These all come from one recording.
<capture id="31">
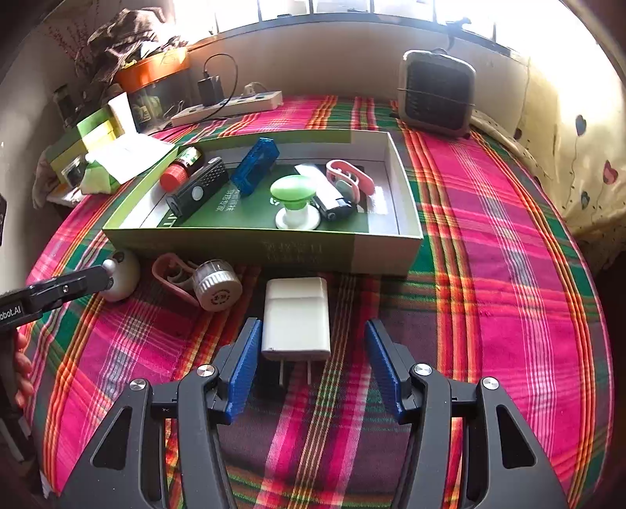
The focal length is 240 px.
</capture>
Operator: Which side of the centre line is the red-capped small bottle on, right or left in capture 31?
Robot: Left
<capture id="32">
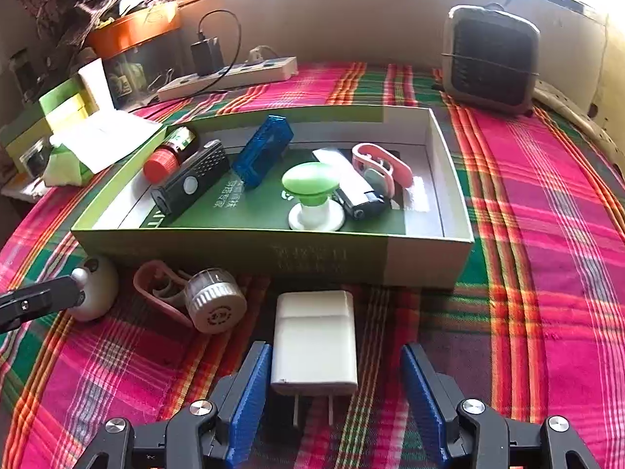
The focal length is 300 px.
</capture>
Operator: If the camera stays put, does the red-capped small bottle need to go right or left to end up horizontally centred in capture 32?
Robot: Right
